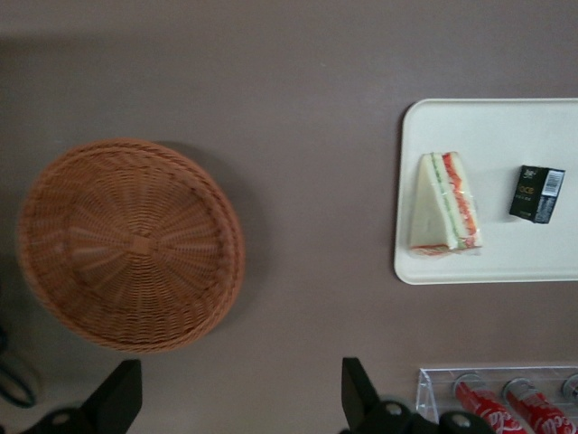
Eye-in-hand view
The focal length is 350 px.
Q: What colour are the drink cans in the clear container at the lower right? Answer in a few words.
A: Red with white lettering
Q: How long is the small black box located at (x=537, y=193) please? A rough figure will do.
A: 71 millimetres
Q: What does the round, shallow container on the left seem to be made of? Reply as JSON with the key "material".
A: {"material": "woven wicker"}
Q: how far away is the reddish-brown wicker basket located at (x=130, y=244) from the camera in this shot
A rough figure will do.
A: 500 millimetres
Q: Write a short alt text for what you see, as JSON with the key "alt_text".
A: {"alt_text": "Overhead view of a grey-brown surface with a round woven basket, a pale tray holding a wrapped sandwich and a small dark box, and red cans in a clear container, with black gripper fingers at the bottom edge."}
